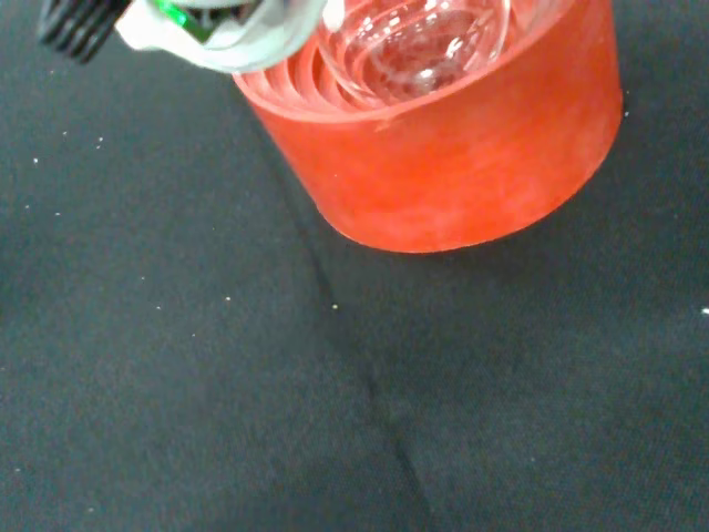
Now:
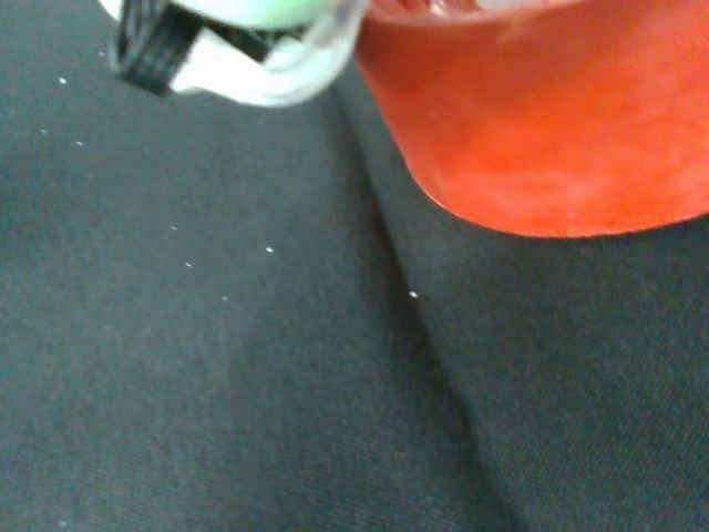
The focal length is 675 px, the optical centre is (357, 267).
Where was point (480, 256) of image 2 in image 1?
[380, 272]
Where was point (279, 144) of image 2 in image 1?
[222, 198]
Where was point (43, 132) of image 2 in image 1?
[27, 207]
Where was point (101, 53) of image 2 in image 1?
[65, 133]
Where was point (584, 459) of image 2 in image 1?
[455, 410]
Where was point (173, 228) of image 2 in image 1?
[142, 278]
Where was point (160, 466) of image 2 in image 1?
[155, 460]
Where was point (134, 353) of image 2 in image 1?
[125, 379]
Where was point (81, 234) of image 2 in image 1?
[70, 290]
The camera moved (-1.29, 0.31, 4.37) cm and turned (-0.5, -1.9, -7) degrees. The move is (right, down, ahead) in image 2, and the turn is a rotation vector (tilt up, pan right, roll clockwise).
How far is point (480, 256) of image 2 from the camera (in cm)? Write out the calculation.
Match in image 1: (380, 272)
Lens distortion: small
Without the rotation = (380, 272) rotated by (0.5, 1.9, 7) degrees = (402, 270)
Parallax in x = 402 - 480 = -78 px
Pixels from centre = 402 - 357 = 45 px
Depth = (focal length · move right - pixels from centre · move ahead) / parallax = (675 · (-1.29) - 45 · 4.37) / (-78) = (-870.75 - 196.65) / (-78) = -1067.4 / (-78) = 13.7 cm
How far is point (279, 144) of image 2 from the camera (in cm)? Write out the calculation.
Match in image 1: (222, 198)
Lens distortion: small
Without the rotation = (222, 198) rotated by (0.5, 1.9, 7) degrees = (255, 178)
Parallax in y = 178 - 144 = 34 px
Pixels from centre = 178 - 267 = -89 px
Depth = (focal length · move down - pixels from centre · move ahead) / parallax = (675 · 0.31 - (-89) · 4.37) / 34 = (209.25 - (-388.93)) / 34 = 598.18 / 34 = 17.6 cm
